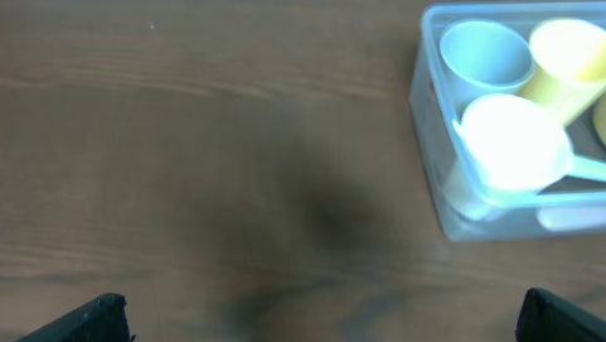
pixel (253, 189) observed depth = 360 millimeters
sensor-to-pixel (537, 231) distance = 330 millimeters
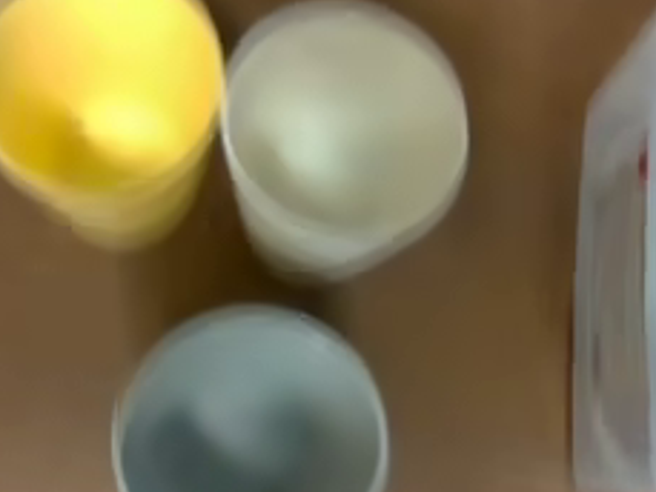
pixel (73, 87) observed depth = 331 millimeters
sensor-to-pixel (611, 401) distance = 300 millimeters
